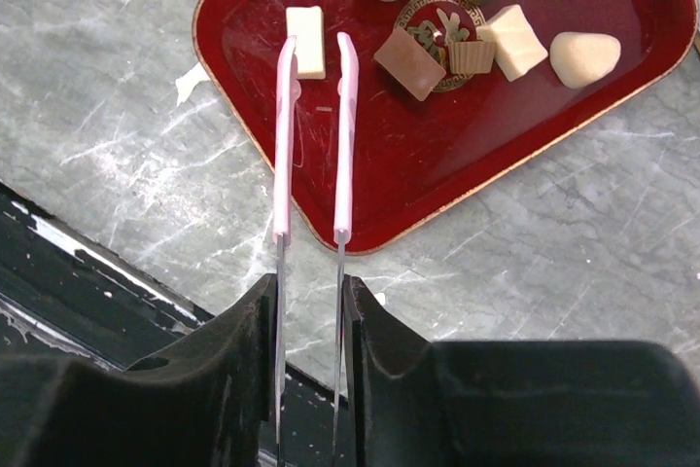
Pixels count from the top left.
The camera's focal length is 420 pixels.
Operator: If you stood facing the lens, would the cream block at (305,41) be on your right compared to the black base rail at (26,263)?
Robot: no
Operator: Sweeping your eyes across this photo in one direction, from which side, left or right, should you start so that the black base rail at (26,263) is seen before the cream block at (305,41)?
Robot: left
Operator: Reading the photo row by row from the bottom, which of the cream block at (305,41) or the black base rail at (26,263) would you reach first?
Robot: the black base rail
